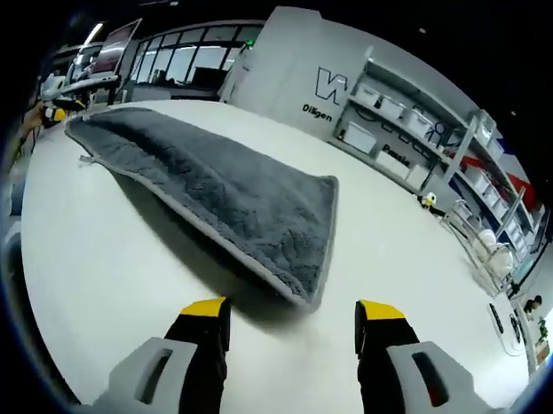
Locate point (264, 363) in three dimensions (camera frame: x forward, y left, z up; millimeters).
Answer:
(88, 9, -98)

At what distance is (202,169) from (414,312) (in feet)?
1.034

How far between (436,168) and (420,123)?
95.2 centimetres

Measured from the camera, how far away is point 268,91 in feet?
8.018

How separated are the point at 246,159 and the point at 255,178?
0.068 m

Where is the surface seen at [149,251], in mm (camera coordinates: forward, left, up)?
(125, 104, -34)

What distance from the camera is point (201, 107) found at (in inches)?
30.02

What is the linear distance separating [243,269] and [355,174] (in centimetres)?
57.7

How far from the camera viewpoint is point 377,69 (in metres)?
1.537

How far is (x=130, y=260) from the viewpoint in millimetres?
111

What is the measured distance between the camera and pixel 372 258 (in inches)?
8.77

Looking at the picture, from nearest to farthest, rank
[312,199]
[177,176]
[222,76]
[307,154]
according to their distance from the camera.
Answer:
1. [177,176]
2. [312,199]
3. [307,154]
4. [222,76]

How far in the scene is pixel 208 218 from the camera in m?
0.172

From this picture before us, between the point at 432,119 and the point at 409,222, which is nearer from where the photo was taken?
the point at 409,222

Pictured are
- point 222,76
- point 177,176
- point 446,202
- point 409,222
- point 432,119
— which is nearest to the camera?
point 177,176

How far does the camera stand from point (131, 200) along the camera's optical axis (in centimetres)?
15.8

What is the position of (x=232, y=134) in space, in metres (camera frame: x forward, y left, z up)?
(0.478, 0.123, 0.199)

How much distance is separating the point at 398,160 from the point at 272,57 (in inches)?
95.02

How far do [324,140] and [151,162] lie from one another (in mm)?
2667

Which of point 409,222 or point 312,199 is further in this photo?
point 409,222

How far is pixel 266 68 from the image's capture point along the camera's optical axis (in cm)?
226.3

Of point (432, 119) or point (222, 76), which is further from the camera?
point (222, 76)

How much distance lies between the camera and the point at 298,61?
2.140 metres
